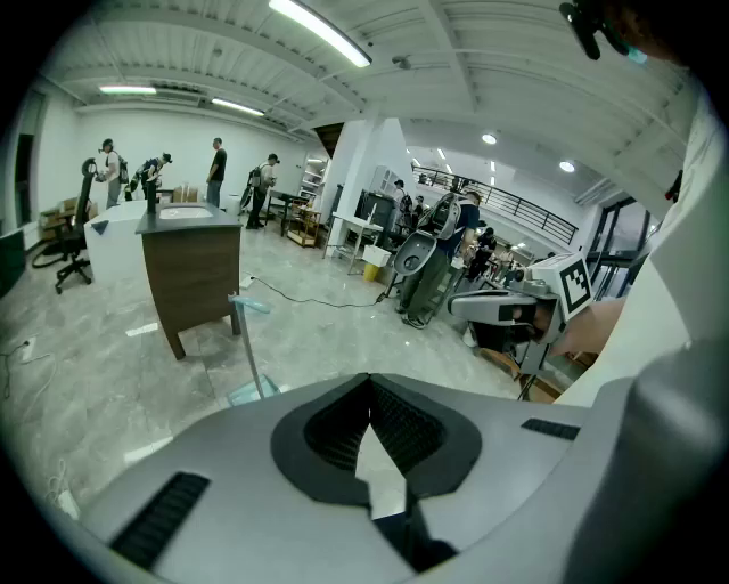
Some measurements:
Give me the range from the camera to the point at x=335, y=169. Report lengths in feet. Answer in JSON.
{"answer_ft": 9.7}
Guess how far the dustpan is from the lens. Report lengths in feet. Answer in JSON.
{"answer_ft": 1.3}
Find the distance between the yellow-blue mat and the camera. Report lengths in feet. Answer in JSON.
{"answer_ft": null}
